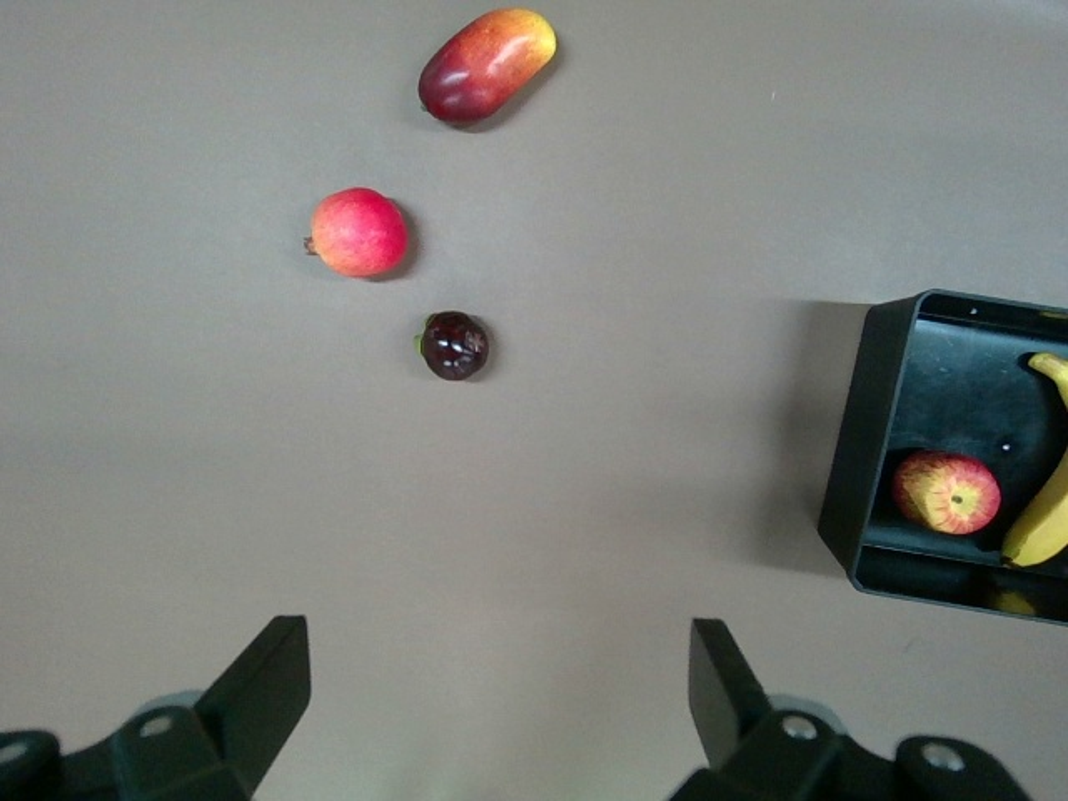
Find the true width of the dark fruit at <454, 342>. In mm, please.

Close to 58 mm.

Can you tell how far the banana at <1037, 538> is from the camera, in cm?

Maybe 56.4 cm.

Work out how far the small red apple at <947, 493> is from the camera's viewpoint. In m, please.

The small red apple at <947, 493> sits about 0.533 m away.

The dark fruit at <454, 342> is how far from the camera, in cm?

55.6 cm.

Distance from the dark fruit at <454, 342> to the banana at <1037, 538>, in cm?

Best guess: 53.8 cm.

